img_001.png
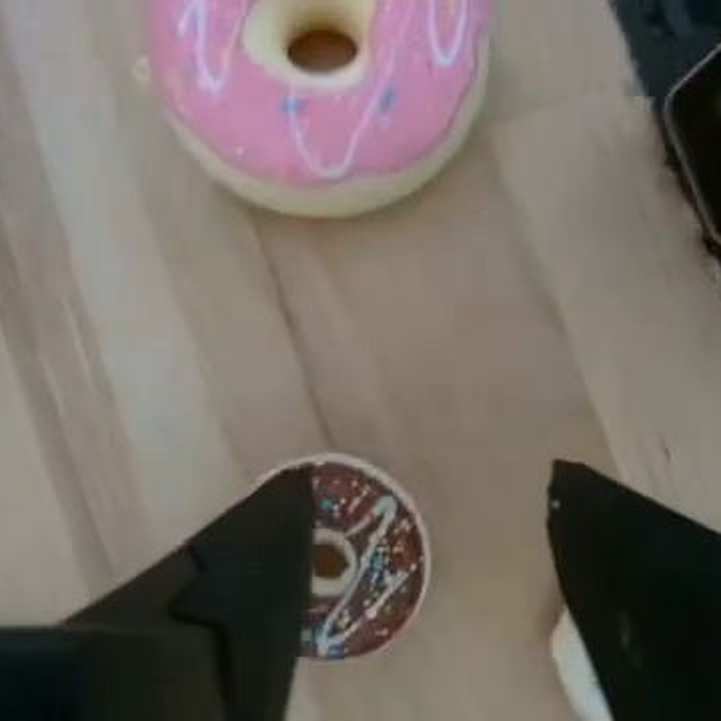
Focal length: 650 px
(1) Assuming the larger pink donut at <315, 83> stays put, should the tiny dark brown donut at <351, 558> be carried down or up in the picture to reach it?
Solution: up
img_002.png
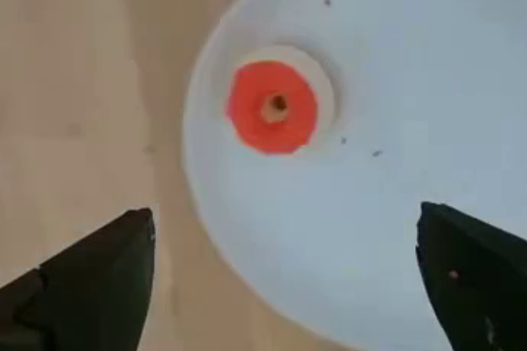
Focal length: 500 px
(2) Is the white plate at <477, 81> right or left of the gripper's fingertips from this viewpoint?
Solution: right
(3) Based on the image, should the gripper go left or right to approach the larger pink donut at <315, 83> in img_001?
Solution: left
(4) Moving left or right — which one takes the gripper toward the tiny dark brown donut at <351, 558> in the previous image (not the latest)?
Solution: left
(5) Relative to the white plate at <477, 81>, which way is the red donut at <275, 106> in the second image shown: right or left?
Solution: left
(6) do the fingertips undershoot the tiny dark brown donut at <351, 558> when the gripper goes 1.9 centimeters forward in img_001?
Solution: yes
